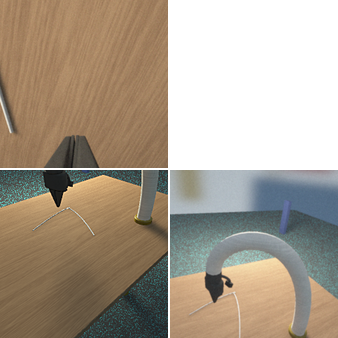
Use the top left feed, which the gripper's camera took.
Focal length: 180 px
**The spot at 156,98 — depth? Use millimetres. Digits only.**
207

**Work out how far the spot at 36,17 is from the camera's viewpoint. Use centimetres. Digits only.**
17.1

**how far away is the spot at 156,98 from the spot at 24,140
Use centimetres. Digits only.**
18.4

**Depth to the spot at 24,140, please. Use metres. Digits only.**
0.252

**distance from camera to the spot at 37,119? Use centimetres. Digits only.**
23.2

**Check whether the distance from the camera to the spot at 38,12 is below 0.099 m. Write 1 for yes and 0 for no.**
0

